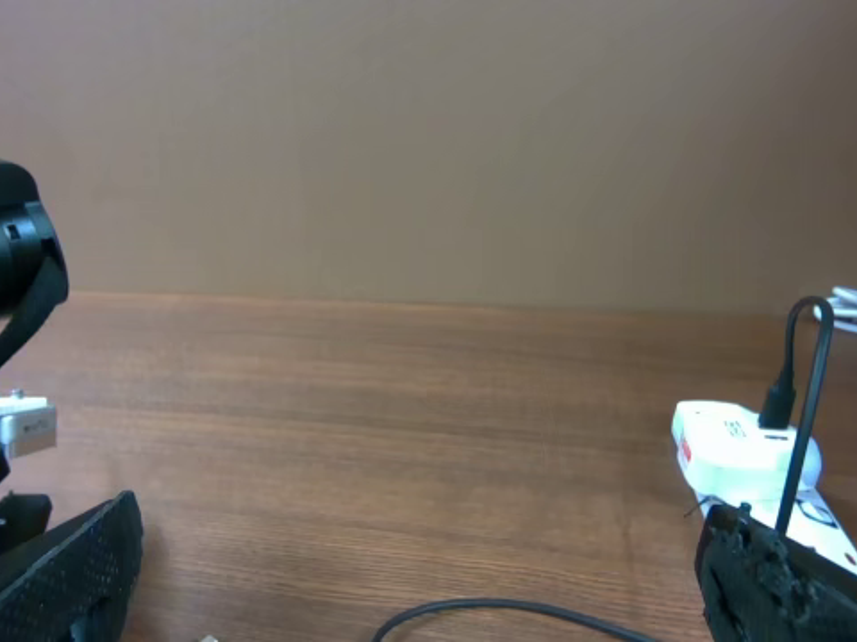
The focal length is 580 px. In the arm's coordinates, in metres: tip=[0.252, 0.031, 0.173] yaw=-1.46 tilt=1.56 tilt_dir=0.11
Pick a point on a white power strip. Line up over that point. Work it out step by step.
White power strip: pixel (734, 455)
Where the gripper would land: below the picture
Offset right in the picture: about 0.170 m
Offset up in the picture: about 0.186 m
Picture right, in the arm's axes = (cos(yaw), sin(yaw)) = (cos(-1.46), sin(-1.46)) = (0.111, -0.994)
Picture up, in the arm's axes = (-sin(yaw), cos(yaw)) = (0.994, 0.111)
Move = offset right * picture right + offset up * picture up = 0.170 * (0.111, -0.994) + 0.186 * (0.994, 0.111) = (0.204, -0.148) m
Goal = tip + move = (0.252, 0.031) + (0.204, -0.148) = (0.456, -0.117) m
Distance to move = sqrt(0.204^2 + (-0.148)^2) = 0.252 m
Lined up before the move (within 0.02 m)? 0.252 >= 0.02, so no
